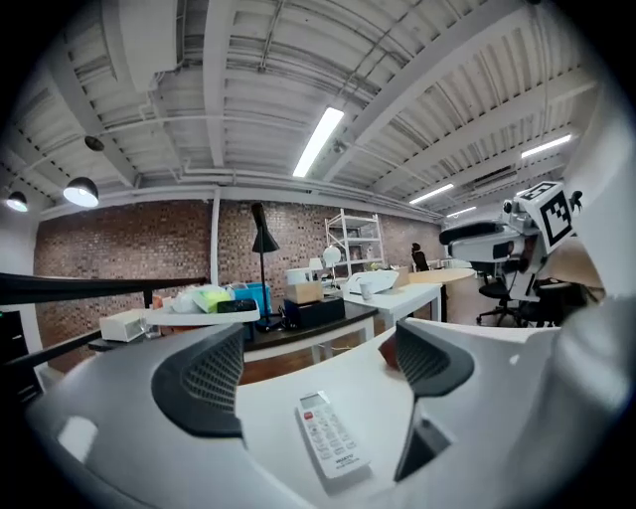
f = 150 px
Distance from camera to pixel (192, 195) minus distance to pixel (226, 294): what is it in cm? Spell it out.
Answer:
One hundred fifty-one centimetres
How far into the scene is pixel (271, 293), counting from the camera in cm? Spell it out.
Answer:
Two hundred forty-four centimetres
Which has the lower depth value, pixel (261, 176) or pixel (359, 256)?
Answer:
Pixel (261, 176)
What's the length of the vector from pixel (359, 256) to pixel (271, 293) in cm? Spell it out.
Answer:
One hundred ninety-nine centimetres
What is the depth value of pixel (392, 179) in cm? Spell it out.
Answer:
Three hundred eight centimetres
i need the depth for pixel (427, 135)
Use cm. Spell it out.
Answer:
One hundred eighty-nine centimetres
Determine the distance from pixel (192, 195) to pixel (392, 179). Use cm. Spell it out.
Answer:
Four hundred one centimetres
